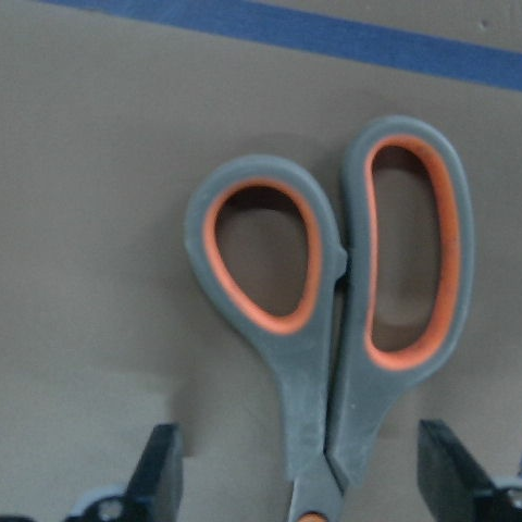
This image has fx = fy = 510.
> Determine how far the end effector tips are from the handle at x=372, y=377. (in centimeters) No need to be exact.
Approximately 3 cm.
